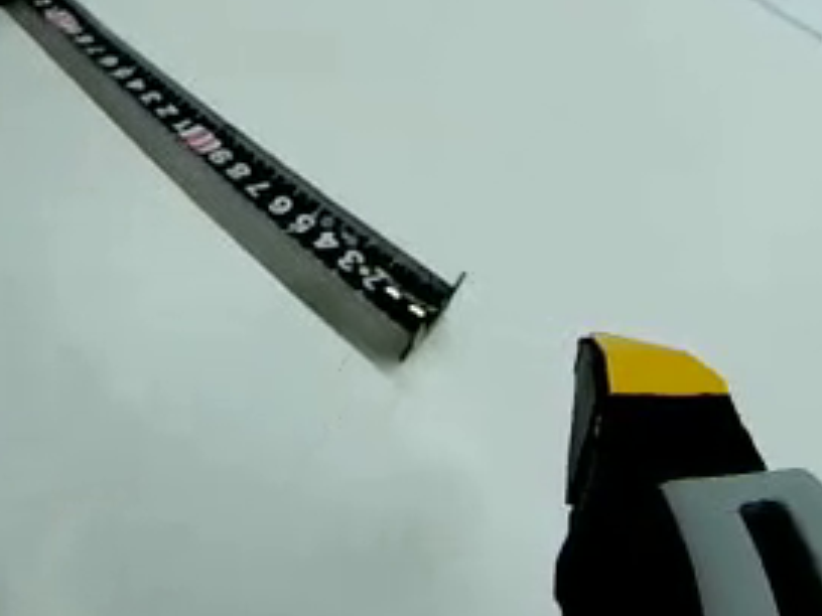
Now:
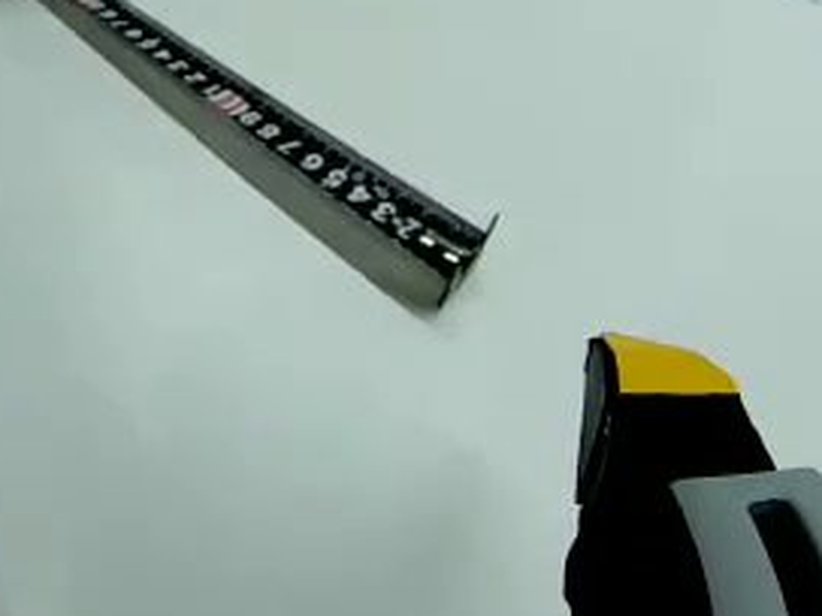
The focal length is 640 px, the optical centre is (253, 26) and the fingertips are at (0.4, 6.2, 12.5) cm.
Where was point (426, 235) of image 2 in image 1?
[392, 287]
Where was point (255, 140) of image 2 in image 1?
[224, 180]
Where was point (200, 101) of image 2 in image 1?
[172, 135]
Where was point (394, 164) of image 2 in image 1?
[365, 208]
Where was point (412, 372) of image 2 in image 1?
[379, 418]
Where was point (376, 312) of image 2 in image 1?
[340, 359]
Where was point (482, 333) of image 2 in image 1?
[448, 386]
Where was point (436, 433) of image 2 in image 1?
[406, 472]
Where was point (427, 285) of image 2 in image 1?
[390, 338]
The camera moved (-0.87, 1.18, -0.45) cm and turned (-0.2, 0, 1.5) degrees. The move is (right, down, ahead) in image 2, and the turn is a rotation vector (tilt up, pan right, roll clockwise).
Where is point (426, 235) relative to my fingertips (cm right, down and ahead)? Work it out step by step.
Same point in image 1: (392, 287)
Lens distortion: too large to triangulate
Depth ≈ 17.4 cm
Right of the camera ≈ 5.0 cm
Down from the camera ≈ 6.1 cm
Offset = (right, down, depth) − fingertips = (5.0, 6.1, 17.4) − (0.4, 6.2, 12.5) = (4.6, -0.1, 4.9) cm
Between the fingers? no
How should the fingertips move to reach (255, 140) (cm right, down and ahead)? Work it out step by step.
Same point in image 1: (224, 180)
Lens distortion: small
Corrected for the turn = (224, 180) rotated by (0.2, 0, -1.5) degrees = (228, 178)
Shift in y = 178 − 140 = 38 px
Pixels from centre = 178 − 26 = 152 px
Depth = (focal length × move down − pixels from centre × move ahead) ÷ shift = (640 × 1.18 − 152 × (-0.45)) ÷ 38 = (755.2 − (-68.4)) ÷ 38 = 823.6 ÷ 38 = 21.7 cm
Right of the camera = (x − centre x) × depth ÷ focal length = (255 − 253) × 21.7 ÷ 640 = 0.1 cm
Down from the camera = (y − centre y) × depth ÷ focal length = (140 − 26) × 21.7 ÷ 640 = 3.9 cm
Offset = (right, down, depth) − fingertips = (0.1, 3.9, 21.7) − (0.4, 6.2, 12.5) = (-0.3, -2.3, 9.2) cm
Between the fingers? no
